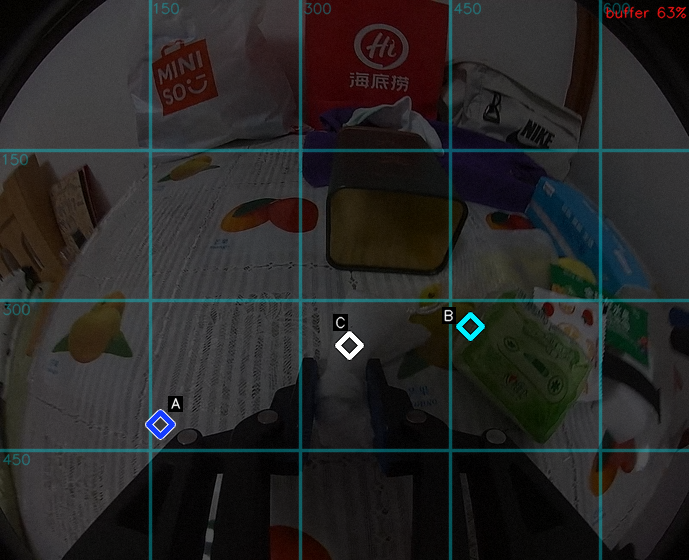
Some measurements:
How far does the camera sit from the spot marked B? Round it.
approx. 12 cm
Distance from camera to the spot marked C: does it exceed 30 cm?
no
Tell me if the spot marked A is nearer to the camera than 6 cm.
no
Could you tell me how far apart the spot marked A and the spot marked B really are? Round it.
approx. 17 cm
